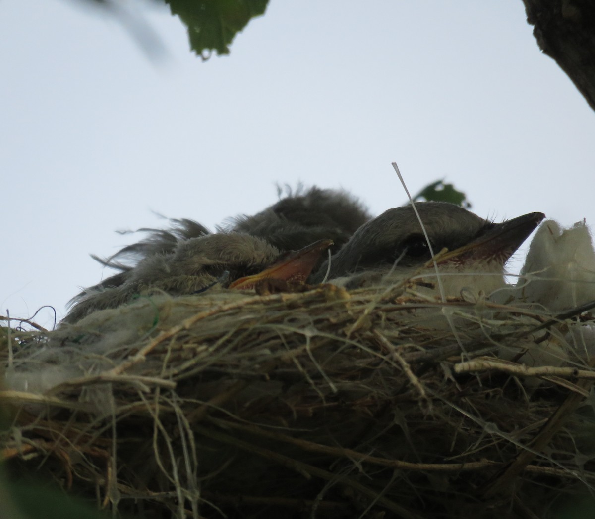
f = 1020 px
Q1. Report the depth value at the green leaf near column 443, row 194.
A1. About 0.259 meters from the camera.

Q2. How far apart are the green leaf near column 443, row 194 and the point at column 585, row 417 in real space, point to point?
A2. It comes to 0.095 meters.

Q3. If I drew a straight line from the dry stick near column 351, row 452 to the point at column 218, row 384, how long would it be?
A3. My estimate is 0.024 meters.

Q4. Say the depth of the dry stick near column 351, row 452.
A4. Estimated at 0.163 meters.

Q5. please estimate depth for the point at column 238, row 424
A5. Somewhere near 0.162 meters.

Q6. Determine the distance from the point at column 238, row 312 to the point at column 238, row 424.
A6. I'd say 0.018 meters.

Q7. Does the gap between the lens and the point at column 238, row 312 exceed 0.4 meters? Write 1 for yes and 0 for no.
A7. 0

